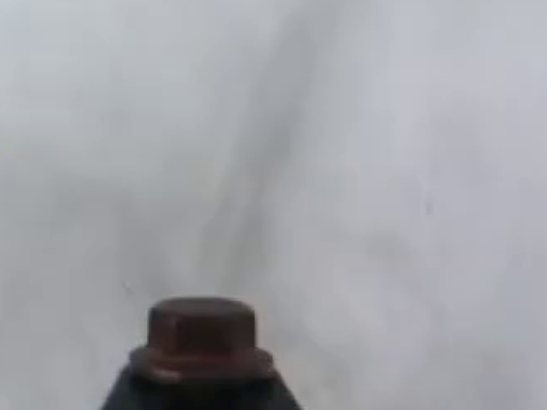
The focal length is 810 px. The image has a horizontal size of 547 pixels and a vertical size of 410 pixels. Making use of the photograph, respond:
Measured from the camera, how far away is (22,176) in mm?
214

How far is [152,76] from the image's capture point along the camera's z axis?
8.70 inches

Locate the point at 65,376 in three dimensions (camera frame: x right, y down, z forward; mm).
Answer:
(-54, 45, 209)

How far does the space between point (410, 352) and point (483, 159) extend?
0.183ft

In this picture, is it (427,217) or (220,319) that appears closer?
(220,319)

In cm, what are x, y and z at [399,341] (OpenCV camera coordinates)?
(3.3, 3.6, 22.0)

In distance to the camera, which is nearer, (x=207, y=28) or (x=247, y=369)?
(x=247, y=369)

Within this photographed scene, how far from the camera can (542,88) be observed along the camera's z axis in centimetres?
23.2

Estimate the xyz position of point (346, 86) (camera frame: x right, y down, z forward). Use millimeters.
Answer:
(20, -32, 227)

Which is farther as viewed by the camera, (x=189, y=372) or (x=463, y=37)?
(x=463, y=37)

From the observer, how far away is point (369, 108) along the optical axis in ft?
0.744

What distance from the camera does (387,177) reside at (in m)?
0.225

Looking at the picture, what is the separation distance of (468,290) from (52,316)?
0.111 metres

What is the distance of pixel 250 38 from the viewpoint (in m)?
0.225

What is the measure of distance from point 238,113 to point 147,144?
0.086 ft

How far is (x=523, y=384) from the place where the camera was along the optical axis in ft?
0.728

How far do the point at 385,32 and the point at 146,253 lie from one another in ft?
0.294

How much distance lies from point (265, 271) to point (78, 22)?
0.280ft

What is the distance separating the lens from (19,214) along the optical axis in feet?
0.698

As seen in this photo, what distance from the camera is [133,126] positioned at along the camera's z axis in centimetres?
21.9

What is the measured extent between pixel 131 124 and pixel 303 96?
0.048 metres
